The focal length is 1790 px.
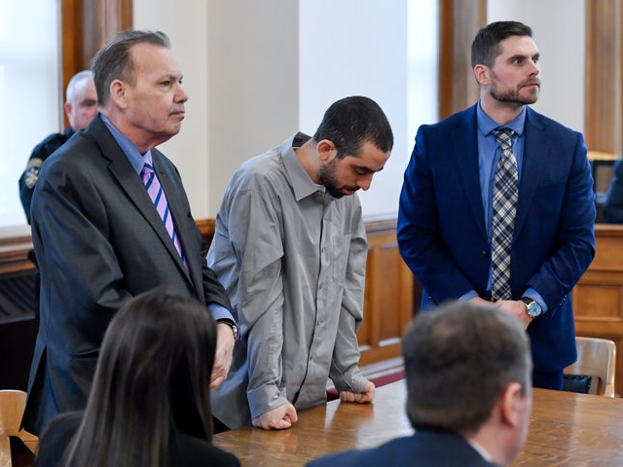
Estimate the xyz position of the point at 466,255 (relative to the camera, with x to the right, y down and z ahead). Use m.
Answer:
(0.51, 0.07, 5.93)

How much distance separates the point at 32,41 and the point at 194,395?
6088 mm

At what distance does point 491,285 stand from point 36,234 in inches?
78.7

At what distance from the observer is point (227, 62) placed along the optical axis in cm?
1004

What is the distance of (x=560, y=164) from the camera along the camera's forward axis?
5.86 m

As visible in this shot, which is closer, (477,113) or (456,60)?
(477,113)

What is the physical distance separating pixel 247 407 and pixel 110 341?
1801 mm

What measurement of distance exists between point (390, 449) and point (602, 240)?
6.91 metres

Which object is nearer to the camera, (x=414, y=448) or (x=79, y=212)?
(x=414, y=448)

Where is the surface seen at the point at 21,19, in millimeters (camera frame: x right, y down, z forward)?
(-1410, -1041, 8739)

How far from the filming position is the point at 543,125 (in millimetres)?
5955

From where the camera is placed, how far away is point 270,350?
455cm

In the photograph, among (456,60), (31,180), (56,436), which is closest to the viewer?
(56,436)

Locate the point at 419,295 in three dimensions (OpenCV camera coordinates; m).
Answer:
(0.75, 0.43, 12.46)

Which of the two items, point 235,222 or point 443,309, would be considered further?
point 235,222

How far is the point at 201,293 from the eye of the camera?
177 inches

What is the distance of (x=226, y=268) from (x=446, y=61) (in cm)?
858

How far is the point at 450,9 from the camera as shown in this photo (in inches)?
515

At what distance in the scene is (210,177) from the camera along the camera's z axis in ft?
33.4

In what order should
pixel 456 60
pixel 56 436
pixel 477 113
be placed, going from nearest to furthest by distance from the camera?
pixel 56 436, pixel 477 113, pixel 456 60

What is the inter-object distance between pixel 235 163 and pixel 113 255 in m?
5.85

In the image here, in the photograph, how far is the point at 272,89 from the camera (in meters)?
9.90

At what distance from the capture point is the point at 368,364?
11254 millimetres
